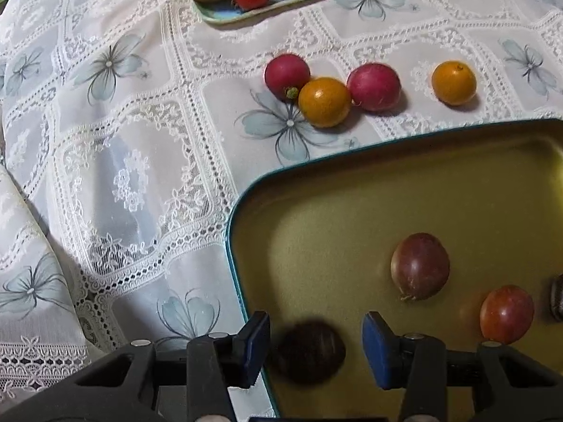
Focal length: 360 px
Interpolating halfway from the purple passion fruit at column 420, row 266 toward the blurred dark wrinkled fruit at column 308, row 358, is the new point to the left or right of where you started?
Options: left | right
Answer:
left
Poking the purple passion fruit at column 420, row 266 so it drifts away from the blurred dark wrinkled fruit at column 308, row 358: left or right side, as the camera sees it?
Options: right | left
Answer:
left
